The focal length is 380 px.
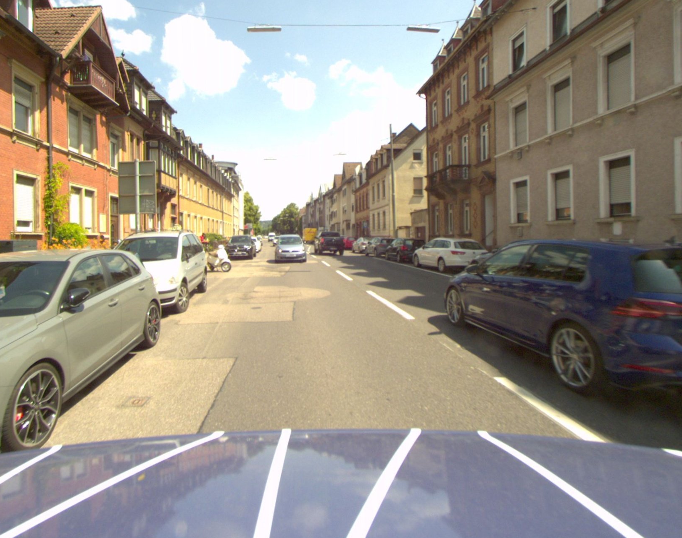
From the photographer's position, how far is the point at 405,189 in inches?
1512

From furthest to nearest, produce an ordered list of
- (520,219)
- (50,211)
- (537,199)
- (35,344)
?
(520,219)
(537,199)
(50,211)
(35,344)

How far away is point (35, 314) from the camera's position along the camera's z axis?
129 inches

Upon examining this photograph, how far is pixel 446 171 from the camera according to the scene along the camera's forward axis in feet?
82.8

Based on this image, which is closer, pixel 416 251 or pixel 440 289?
pixel 440 289

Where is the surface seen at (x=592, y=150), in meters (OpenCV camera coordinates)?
(8.05, -3.93, 13.60)

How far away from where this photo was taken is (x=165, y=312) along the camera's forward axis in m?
6.77

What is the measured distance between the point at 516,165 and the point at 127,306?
17.5 meters

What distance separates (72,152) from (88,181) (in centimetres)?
143

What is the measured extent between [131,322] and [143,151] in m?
20.7

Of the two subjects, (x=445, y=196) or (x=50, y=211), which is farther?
(x=445, y=196)

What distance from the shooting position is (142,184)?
13.6 metres

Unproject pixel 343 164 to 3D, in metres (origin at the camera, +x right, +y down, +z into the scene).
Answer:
(0.01, -17.20, 61.92)

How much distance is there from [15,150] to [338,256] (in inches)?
775

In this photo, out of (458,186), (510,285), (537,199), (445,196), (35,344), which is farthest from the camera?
(445,196)

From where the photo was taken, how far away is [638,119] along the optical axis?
39.2 ft

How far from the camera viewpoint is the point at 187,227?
30855 mm

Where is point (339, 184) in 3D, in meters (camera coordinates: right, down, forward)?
(-0.84, -15.88, 70.94)

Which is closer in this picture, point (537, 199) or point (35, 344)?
point (35, 344)

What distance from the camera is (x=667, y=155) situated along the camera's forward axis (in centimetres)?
1124

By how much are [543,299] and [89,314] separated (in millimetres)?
4696

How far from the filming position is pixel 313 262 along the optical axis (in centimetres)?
2175

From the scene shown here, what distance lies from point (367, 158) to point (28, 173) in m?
41.4
